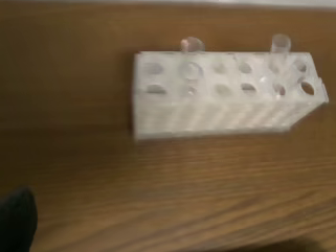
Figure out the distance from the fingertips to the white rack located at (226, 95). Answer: 8.6 inches.
